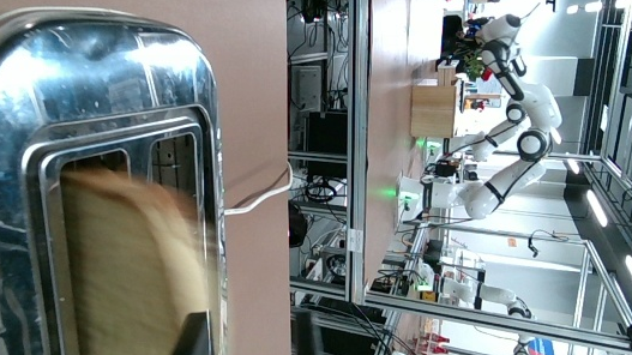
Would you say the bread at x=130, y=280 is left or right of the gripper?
left

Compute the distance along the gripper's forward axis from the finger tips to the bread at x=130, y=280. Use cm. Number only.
1.1

